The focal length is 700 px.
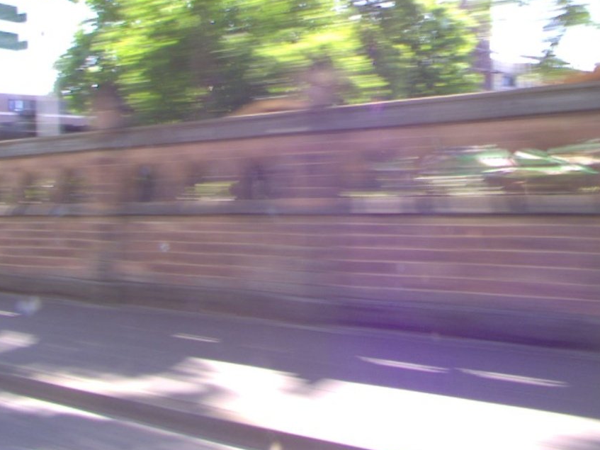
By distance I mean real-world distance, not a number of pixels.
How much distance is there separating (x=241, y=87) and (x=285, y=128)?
4.40 meters

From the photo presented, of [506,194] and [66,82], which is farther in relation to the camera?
[66,82]

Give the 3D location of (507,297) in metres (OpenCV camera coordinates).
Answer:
(1.91, 0.65, 6.22)

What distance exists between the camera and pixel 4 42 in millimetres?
11052

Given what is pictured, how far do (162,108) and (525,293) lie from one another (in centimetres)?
813

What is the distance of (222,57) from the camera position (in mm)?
12326

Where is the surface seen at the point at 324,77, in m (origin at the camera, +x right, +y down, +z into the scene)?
(0.27, -1.53, 7.45)

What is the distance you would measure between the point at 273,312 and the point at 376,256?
1498 millimetres

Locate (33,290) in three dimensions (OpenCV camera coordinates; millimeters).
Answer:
(-3882, 920, 10792)

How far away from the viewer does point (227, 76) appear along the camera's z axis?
40.6 feet

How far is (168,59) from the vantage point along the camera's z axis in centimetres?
1195

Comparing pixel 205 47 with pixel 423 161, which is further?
pixel 205 47

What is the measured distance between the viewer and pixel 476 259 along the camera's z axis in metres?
6.41

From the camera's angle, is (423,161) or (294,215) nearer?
(423,161)

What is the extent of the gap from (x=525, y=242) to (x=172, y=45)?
787 cm

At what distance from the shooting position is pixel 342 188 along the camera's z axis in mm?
7399

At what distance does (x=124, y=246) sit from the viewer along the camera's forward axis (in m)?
9.55

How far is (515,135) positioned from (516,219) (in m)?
0.73

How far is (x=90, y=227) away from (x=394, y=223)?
15.7 feet

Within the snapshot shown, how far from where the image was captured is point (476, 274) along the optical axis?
6.40m

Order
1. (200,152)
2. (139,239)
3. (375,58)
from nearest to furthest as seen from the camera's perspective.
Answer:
(200,152) < (139,239) < (375,58)

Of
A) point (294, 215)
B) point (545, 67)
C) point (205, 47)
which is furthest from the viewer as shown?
point (545, 67)

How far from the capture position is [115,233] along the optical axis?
960 centimetres
